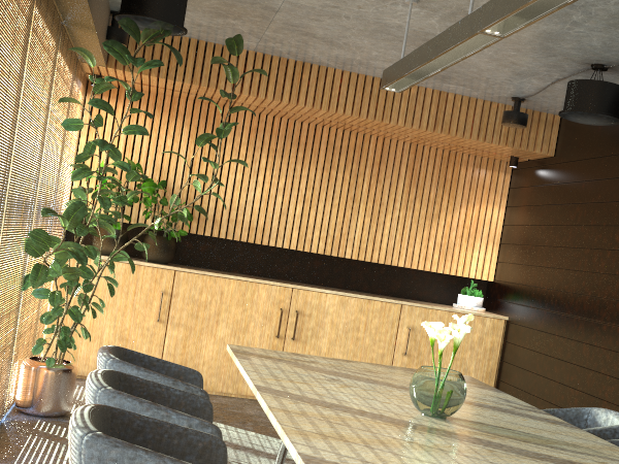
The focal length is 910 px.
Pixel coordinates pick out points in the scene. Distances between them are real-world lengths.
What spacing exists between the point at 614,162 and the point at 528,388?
2.52m

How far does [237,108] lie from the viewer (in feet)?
24.7

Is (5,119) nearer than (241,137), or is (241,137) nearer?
(5,119)

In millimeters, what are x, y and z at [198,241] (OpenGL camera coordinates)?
(-1237, -115, -10364)

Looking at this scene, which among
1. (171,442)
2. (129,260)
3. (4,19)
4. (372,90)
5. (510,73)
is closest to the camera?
(171,442)

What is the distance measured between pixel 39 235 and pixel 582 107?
4201mm

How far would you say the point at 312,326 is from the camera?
977cm

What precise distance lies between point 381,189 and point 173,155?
7.70 ft

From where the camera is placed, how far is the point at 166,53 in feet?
29.4

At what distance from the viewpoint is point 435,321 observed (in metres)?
10.0

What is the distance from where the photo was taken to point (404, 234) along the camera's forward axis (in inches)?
416

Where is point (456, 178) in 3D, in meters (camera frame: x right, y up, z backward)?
(1.72, 0.62, -10.66)

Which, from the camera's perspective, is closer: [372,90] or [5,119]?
[5,119]

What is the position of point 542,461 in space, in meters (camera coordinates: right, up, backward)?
(1.00, -0.98, -3.83)

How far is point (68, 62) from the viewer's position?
7.95 m

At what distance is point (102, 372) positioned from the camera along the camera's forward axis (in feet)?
14.3

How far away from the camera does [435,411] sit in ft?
14.8

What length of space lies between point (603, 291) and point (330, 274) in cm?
348

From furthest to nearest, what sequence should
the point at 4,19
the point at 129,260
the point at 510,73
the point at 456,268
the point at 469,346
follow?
the point at 456,268 > the point at 469,346 > the point at 510,73 > the point at 129,260 > the point at 4,19

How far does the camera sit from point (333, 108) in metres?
9.25

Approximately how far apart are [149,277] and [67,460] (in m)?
3.43

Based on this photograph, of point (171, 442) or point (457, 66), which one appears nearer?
point (171, 442)

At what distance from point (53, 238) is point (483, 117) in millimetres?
4450
